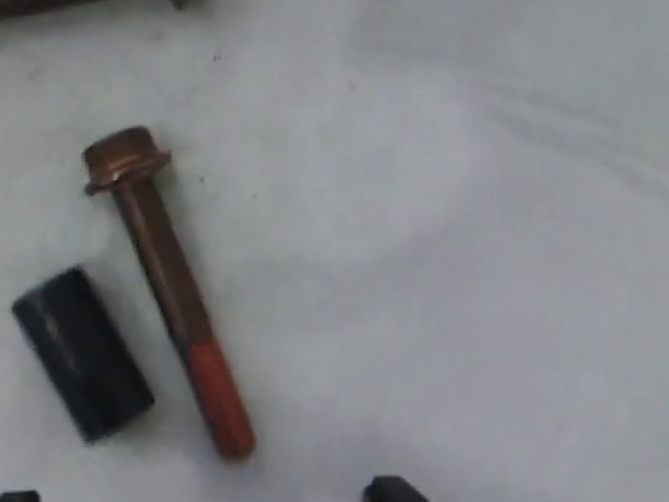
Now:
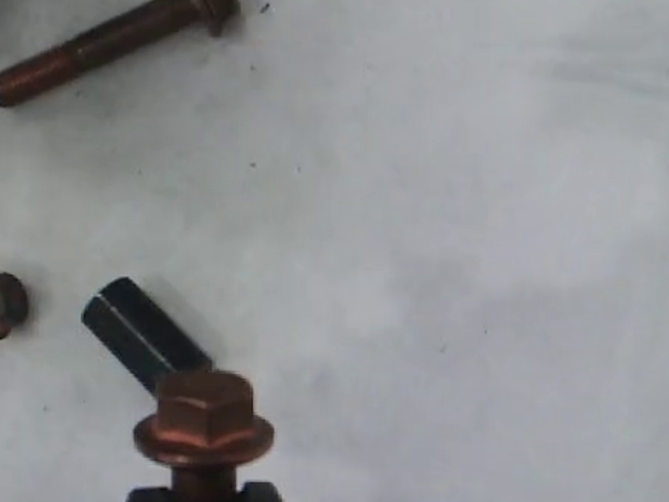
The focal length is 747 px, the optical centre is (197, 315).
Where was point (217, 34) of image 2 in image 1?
[179, 6]
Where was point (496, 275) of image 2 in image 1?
[454, 351]
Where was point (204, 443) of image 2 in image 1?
moved
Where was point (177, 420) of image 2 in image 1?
moved
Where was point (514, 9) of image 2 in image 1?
[527, 52]
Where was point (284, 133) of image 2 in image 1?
[248, 148]
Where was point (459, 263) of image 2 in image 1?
[419, 332]
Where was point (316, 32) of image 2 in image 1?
[303, 30]
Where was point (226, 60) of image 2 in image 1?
[189, 40]
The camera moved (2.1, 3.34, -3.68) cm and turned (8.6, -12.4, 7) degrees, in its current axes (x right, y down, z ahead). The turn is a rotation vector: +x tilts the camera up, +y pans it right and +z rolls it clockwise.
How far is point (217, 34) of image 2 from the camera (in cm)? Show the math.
In image 1: (179, 6)
Lens distortion: small
Without the rotation = (179, 6) rotated by (-8.6, 12.4, -7) degrees = (309, 122)
Shift in x = 309 - 217 = 92 px
Pixels from centre = 309 - 197 = 112 px
Depth = (focal length · move right - pixels from centre · move ahead) / shift = (747 · 2.1 - 112 · (-3.68)) / 92 = (1568.7 - (-412.16)) / 92 = 1980.86 / 92 = 21.5 cm
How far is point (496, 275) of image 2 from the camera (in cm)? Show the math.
In image 1: (454, 351)
Lens distortion: small
Without the rotation = (454, 351) rotated by (-8.6, 12.4, -7) degrees = (669, 429)
Shift in x = 669 - 496 = 173 px
Pixels from centre = 669 - 197 = 472 px
Depth = (focal length · move right - pixels from centre · move ahead) / shift = (747 · 2.1 - 472 · (-3.68)) / 173 = (1568.7 - (-1736.96)) / 173 = 3305.66 / 173 = 19.1 cm
